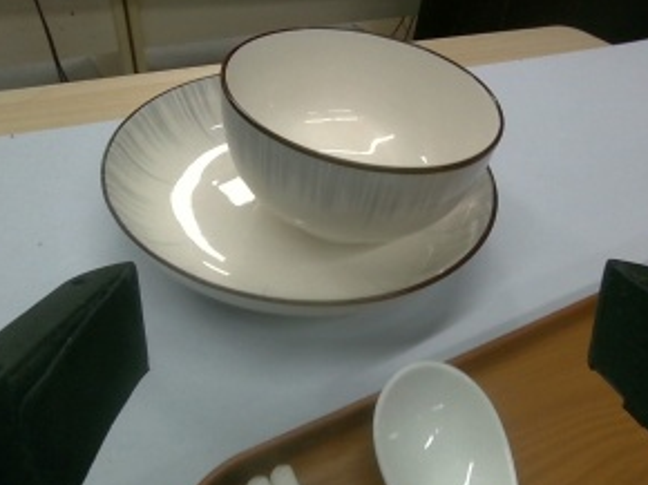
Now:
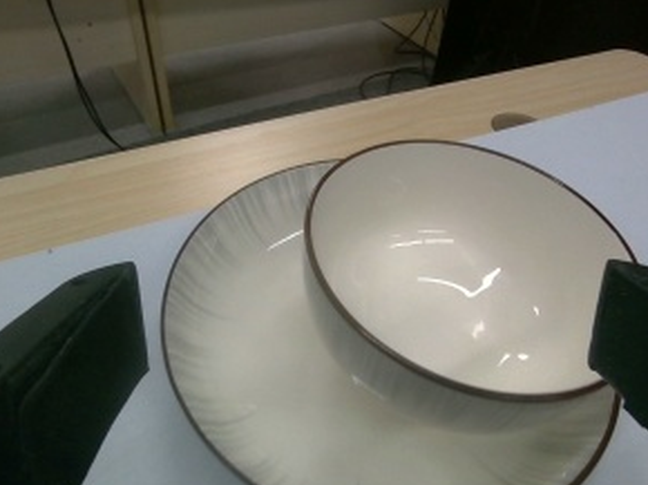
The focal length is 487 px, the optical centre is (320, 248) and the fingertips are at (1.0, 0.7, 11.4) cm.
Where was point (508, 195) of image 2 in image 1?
[403, 74]
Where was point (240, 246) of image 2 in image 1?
[182, 131]
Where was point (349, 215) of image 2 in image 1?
[266, 90]
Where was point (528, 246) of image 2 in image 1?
[419, 115]
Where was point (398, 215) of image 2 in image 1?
[310, 95]
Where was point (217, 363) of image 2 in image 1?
[159, 209]
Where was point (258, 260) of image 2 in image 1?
[196, 142]
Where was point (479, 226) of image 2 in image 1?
[380, 104]
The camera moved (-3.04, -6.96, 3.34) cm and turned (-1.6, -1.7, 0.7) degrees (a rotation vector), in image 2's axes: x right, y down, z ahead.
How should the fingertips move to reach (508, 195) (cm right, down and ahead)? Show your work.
Same point in image 1: (403, 74)
Lens distortion: small
With the camera's turn undone = (403, 74) rotated by (1.6, 1.7, -0.7) degrees = (417, 56)
Parallax in y = 56 - 195 = -139 px
Pixels from centre = 56 - 248 = -192 px
Depth = (focal length * move down - pixels from centre * move ahead) / parallax = (487 * (-6.96) - (-192) * 3.34) / (-139) = (-3389.52 - (-641.28)) / (-139) = -2748.24 / (-139) = 19.8 cm
Right of the camera = (x - centre x) * depth / focal length = (508 - 320) * 19.8 / 487 = 7.6 cm
Down from the camera = (y - centre y) * depth / focal length = (195 - 248) * 19.8 / 487 = -2.2 cm
Offset = (right, down, depth) - fingertips = (7.6, -2.2, 19.8) - (1.0, 0.7, 11.4) = (6.6, -2.9, 8.4) cm
Between the fingers? no
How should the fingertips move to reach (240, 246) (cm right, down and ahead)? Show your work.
Same point in image 1: (182, 131)
Lens distortion: small
With the camera's turn undone = (182, 131) rotated by (1.6, 1.7, -0.7) degrees = (195, 119)
Parallax in y = 119 - 246 = -127 px
Pixels from centre = 119 - 248 = -129 px
Depth = (focal length * move down - pixels from centre * move ahead) / parallax = (487 * (-6.96) - (-129) * 3.34) / (-127) = (-3389.52 - (-430.86)) / (-127) = -2958.66 / (-127) = 23.3 cm
Right of the camera = (x - centre x) * depth / focal length = (240 - 320) * 23.3 / 487 = -3.8 cm
Down from the camera = (y - centre y) * depth / focal length = (246 - 248) * 23.3 / 487 = -0.1 cm
Offset = (right, down, depth) - fingertips = (-3.8, -0.1, 23.3) - (1.0, 0.7, 11.4) = (-4.8, -0.8, 11.9) cm
Between the fingers? no
